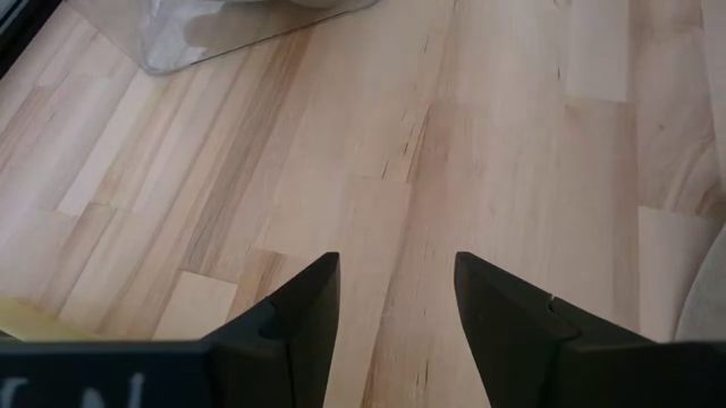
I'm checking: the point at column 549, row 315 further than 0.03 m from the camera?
Yes
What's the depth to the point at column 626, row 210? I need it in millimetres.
The camera is 224 mm from the point at column 626, row 210.
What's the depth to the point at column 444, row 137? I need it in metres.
Roughly 0.258 m from the viewpoint.
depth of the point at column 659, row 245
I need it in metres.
Roughly 0.214 m.
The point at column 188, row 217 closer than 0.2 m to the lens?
No
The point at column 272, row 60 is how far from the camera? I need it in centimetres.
About 30.5 cm from the camera.
